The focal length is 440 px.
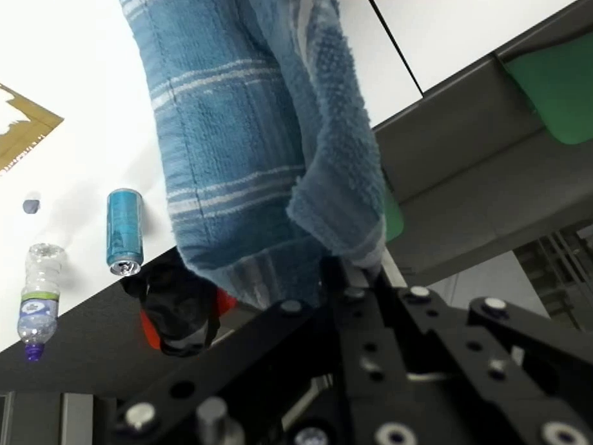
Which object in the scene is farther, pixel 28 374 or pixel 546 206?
pixel 28 374

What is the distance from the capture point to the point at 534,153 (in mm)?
1627

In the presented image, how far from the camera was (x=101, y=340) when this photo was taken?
130.56 inches

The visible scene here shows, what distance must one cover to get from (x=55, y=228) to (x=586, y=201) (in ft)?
5.397

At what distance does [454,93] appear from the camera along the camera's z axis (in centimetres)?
135.2

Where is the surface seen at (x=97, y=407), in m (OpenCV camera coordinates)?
(-2.047, 1.907, 4.454)

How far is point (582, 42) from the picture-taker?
110.1cm

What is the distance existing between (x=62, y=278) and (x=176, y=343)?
0.484 metres

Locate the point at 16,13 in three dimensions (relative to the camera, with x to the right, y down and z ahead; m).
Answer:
(-0.356, -0.265, 0.542)

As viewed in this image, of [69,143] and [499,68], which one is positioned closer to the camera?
[69,143]

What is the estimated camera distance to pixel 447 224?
1.737 m

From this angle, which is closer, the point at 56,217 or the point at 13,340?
the point at 56,217

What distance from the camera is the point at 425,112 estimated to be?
1396mm

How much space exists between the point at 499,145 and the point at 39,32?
151.7 centimetres

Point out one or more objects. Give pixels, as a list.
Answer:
- clear purple-capped bottle (40,298)

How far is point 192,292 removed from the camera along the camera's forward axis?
1.330 meters

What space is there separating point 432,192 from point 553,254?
2.851 meters

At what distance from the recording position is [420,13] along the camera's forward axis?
2.247 ft
